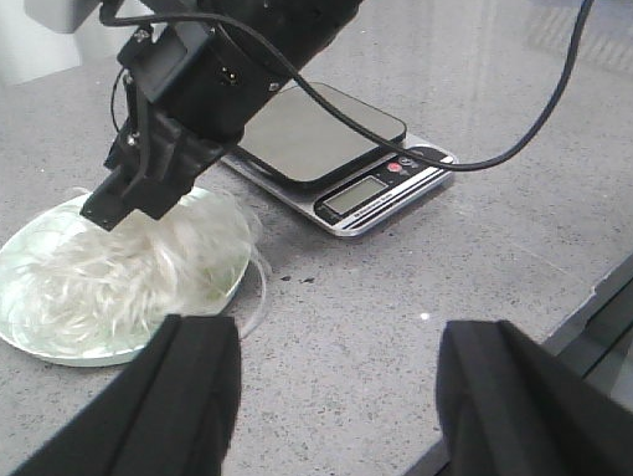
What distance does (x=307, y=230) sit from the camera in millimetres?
489

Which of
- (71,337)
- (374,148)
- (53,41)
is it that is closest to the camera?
(71,337)

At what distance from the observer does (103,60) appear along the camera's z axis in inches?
30.38

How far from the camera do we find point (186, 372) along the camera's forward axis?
0.096 metres

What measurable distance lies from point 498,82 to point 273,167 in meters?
0.326

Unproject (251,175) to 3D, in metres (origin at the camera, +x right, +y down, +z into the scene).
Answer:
(-0.056, -0.053, 0.521)

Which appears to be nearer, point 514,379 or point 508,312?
point 514,379

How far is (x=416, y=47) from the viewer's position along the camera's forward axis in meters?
0.763

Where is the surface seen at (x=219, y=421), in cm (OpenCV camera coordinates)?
(-1.5, 2.9, 9.8)

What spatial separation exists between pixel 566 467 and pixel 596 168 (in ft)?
1.702

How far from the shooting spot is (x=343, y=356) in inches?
15.41

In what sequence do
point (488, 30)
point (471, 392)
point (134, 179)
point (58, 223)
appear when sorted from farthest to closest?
1. point (488, 30)
2. point (58, 223)
3. point (134, 179)
4. point (471, 392)

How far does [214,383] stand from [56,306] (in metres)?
0.318

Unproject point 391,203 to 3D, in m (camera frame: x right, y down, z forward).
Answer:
(0.059, -0.027, 0.478)

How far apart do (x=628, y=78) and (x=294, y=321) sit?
0.506 m

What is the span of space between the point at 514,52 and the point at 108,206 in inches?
22.59

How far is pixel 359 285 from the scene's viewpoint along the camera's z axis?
43.9 cm

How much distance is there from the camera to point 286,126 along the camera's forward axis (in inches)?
21.56

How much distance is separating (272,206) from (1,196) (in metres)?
0.240

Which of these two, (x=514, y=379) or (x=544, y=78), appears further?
(x=544, y=78)

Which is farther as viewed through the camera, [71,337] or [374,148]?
[374,148]

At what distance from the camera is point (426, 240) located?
1.554ft

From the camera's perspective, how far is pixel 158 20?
295 millimetres
